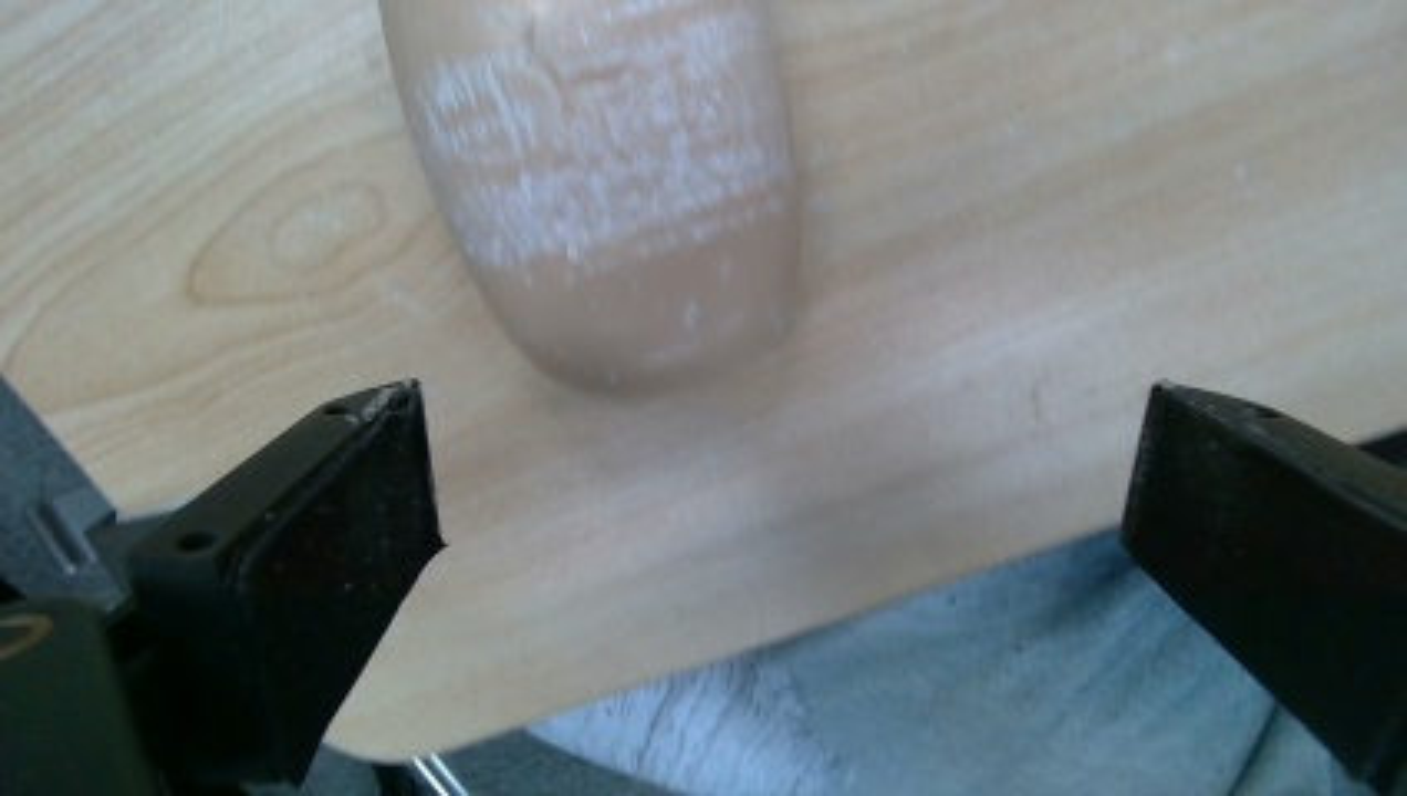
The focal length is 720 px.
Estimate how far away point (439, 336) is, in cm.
14.2
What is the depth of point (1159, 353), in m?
0.141
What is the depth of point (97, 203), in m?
0.133
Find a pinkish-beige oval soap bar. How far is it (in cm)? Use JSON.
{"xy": [592, 107], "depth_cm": 10.1}
